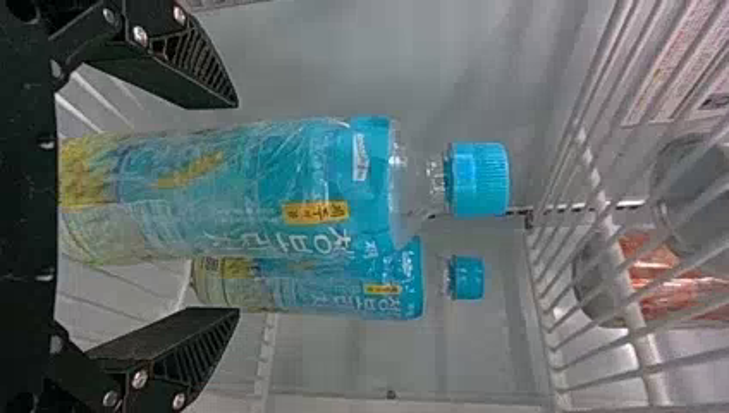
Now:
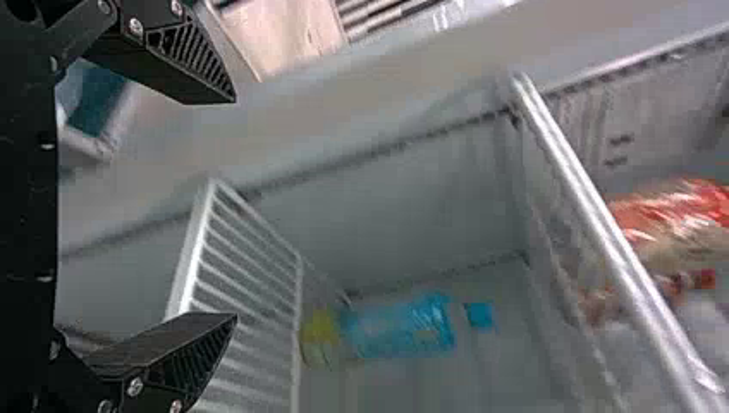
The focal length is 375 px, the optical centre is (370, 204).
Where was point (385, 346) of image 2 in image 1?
[321, 298]
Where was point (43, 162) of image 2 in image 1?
on the gripper
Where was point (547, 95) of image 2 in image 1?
out of view
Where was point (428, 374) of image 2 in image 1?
[374, 337]
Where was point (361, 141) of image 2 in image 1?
out of view
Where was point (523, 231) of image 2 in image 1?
[541, 179]
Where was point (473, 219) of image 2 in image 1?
hidden
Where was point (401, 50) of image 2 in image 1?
out of view
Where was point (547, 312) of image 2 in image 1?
[544, 289]
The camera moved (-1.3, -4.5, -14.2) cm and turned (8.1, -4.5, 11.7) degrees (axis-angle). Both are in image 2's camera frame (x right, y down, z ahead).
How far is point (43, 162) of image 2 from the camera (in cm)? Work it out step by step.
Same point in image 1: it moves with the camera, so can't triangulate
Depth: about 8.2 cm
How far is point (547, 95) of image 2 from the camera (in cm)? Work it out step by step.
Same point in image 1: out of view, so can't triangulate
Depth: about 32.3 cm
